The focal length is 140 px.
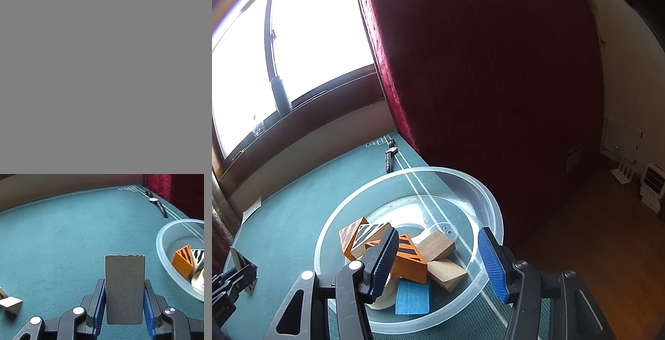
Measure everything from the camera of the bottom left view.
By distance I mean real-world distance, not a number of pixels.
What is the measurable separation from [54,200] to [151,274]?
0.413 metres

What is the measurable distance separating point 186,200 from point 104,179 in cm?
35.2

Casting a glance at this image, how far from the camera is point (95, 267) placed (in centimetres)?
24.8

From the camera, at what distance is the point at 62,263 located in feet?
0.850

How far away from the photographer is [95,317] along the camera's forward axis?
7.9 cm

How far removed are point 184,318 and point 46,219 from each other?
1.299 ft

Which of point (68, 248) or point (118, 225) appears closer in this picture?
point (68, 248)

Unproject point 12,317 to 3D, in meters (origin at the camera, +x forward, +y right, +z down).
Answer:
(0.182, -0.145, 0.097)

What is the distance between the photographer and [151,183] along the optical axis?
1.606 feet

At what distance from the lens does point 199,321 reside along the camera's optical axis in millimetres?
65

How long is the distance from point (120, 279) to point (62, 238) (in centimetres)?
23.9

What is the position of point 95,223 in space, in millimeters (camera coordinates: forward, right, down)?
(347, -17, -83)

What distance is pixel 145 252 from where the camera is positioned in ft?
0.871

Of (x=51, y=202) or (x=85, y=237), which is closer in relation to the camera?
(x=85, y=237)

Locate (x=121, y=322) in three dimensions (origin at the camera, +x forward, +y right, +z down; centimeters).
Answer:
(10.7, 1.4, 5.3)

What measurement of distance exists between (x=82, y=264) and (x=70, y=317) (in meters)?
0.181

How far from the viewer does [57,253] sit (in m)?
0.279

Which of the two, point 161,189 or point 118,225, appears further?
point 161,189

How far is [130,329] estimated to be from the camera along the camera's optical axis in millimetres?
169

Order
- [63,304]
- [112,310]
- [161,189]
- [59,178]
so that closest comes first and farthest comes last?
[112,310], [63,304], [161,189], [59,178]

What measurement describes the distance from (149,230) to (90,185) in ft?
1.268

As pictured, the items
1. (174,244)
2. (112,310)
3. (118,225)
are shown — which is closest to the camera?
(112,310)

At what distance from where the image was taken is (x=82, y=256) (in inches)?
10.54
